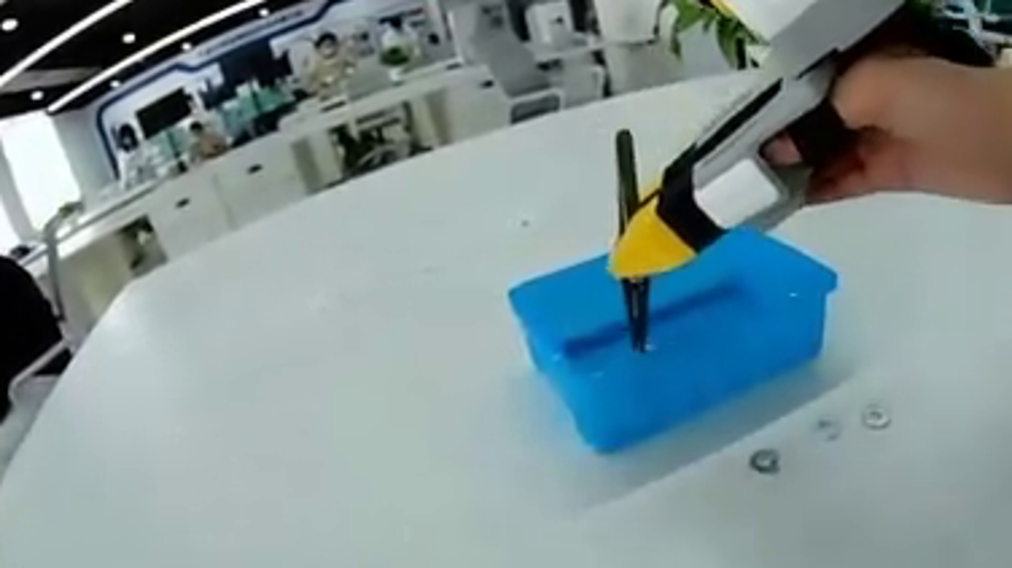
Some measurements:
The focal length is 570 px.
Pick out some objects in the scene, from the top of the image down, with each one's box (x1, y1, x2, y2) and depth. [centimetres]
- office chair: [466, 24, 565, 124]; 233.2 cm
- computer monitor: [221, 40, 291, 86]; 452.3 cm
- white cabinet: [444, 75, 509, 143]; 257.9 cm
- computer monitor: [135, 89, 194, 137]; 403.5 cm
- office chair: [331, 110, 417, 178]; 458.6 cm
- white cabinet: [207, 137, 310, 229]; 232.7 cm
- white cabinet: [148, 167, 234, 258]; 224.2 cm
- blue plastic box: [509, 229, 837, 452]; 36.5 cm

